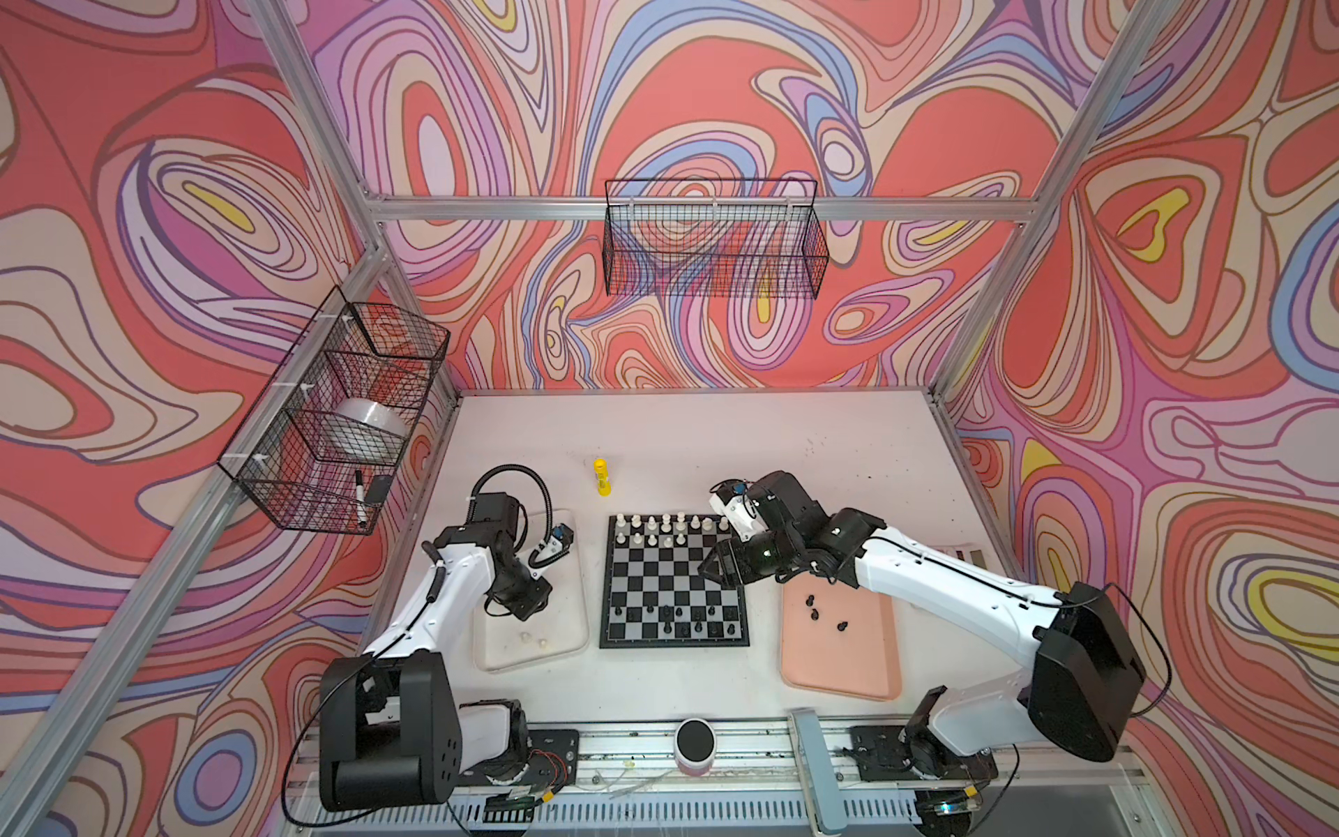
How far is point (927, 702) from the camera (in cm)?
68.4
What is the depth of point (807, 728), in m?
0.741
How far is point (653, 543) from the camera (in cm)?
95.1
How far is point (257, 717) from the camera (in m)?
0.675
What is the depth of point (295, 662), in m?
0.757
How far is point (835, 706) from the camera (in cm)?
79.8
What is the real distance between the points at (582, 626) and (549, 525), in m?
0.209
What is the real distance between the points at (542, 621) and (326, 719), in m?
0.482
